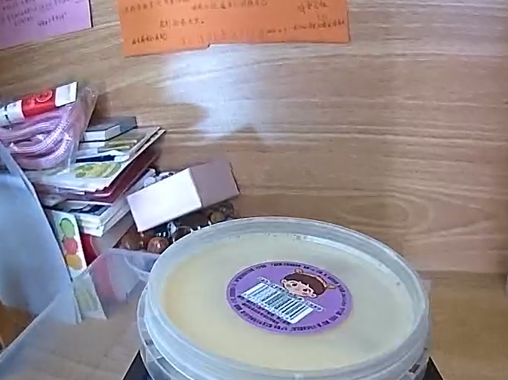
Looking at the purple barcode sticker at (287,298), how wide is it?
2.8 centimetres
